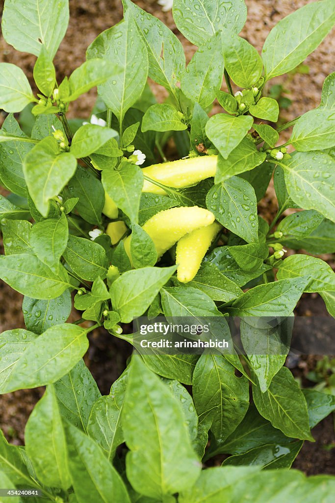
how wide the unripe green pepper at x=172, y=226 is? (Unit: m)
0.030 m.
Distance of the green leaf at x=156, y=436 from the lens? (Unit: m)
0.467 m.
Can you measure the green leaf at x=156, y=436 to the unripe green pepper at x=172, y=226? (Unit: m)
0.223 m.
